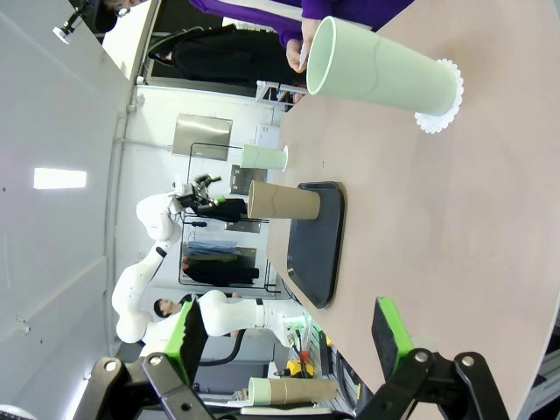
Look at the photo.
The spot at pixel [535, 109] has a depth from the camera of 20 cm.
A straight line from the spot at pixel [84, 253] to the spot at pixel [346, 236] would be 358 cm long.
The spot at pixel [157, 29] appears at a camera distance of 396 cm.
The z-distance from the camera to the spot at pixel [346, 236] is 58 cm.
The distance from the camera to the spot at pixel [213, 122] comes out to 443 cm.
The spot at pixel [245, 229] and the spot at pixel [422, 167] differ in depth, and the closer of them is the spot at pixel [422, 167].
